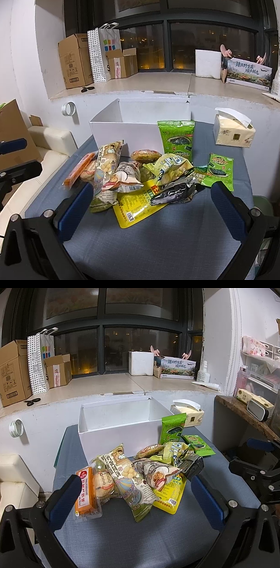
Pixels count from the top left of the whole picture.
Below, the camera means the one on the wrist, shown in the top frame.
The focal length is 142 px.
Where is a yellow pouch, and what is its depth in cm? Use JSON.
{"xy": [137, 203], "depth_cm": 27.7}
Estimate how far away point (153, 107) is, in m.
0.525
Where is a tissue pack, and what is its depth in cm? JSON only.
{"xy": [233, 132], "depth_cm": 39.1}
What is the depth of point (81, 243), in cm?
21.1
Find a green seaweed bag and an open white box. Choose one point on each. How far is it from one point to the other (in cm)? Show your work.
Green seaweed bag: at (176, 137), depth ≈ 31.0 cm
Open white box: at (130, 130), depth ≈ 36.3 cm
Difference in the image plane ≈ 11.1 cm
Depth difference = 36.3 - 31.0 = 5.3 cm
Distance = √(difference in the image plane² + depth difference²) = √(11.1² + 5.3²) = 12.3 cm
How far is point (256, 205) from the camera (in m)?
0.699
